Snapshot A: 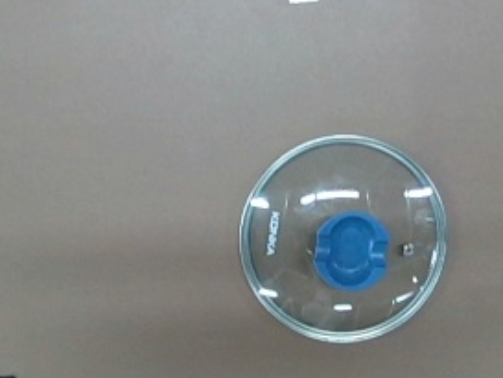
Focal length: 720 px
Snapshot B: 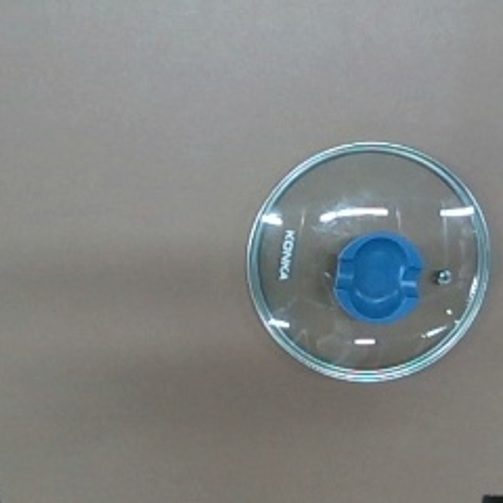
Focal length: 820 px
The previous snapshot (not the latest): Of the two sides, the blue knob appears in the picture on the right.
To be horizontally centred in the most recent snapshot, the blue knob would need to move left.
